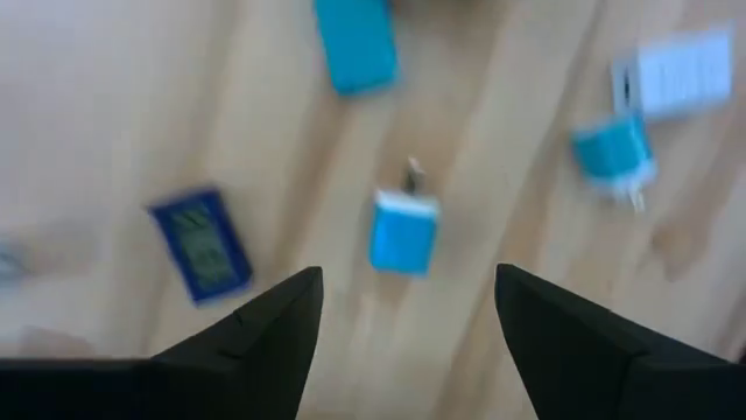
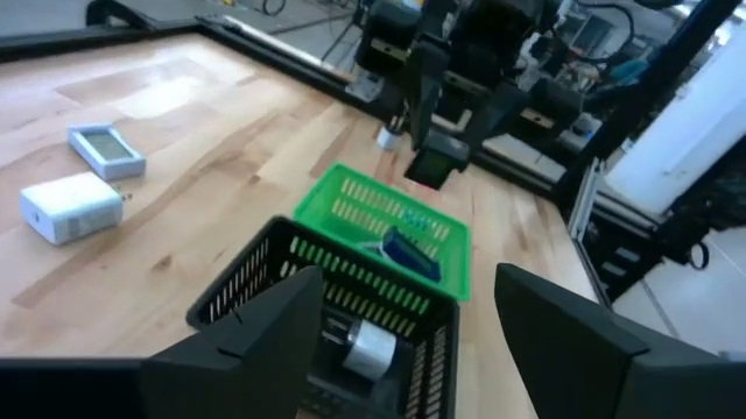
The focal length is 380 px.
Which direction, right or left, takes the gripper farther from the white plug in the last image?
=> Right.
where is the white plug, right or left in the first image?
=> Right.
